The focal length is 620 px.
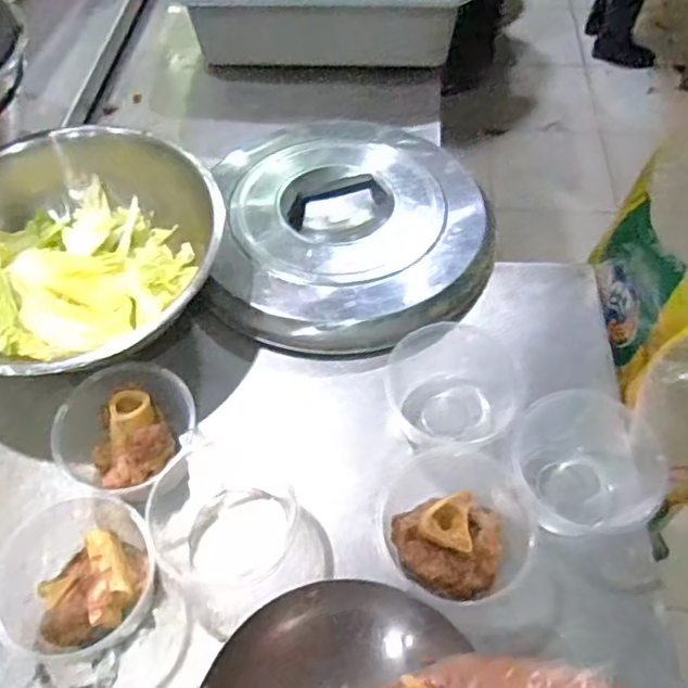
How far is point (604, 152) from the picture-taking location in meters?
2.101

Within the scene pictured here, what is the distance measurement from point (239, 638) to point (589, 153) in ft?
6.557

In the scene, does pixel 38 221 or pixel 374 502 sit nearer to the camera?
pixel 374 502

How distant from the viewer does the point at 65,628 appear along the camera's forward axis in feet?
1.910

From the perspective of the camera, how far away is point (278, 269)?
80.2 centimetres

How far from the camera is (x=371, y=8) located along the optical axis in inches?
43.47

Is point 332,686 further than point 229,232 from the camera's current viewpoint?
No

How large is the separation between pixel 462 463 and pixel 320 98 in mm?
751

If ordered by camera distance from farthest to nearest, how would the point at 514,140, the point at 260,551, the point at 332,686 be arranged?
the point at 514,140 → the point at 260,551 → the point at 332,686

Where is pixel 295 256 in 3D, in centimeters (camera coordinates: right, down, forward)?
(-6.3, -11.4, 81.1)

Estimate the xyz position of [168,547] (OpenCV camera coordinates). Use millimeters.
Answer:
(-186, 216, 662)

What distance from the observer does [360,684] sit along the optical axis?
576 mm

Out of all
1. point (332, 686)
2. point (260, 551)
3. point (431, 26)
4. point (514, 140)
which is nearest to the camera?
point (332, 686)

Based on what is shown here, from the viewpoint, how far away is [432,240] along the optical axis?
0.821 meters

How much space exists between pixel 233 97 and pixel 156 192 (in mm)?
400

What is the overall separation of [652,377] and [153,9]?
1073mm

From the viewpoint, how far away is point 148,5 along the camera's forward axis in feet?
3.781

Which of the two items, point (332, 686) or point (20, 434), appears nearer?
point (332, 686)

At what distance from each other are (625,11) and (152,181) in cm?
211.5

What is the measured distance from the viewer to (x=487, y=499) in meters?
0.684

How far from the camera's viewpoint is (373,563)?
64.2 cm

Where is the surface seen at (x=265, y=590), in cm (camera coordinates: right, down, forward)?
(-8.1, 25.3, 63.9)

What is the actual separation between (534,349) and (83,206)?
625 mm
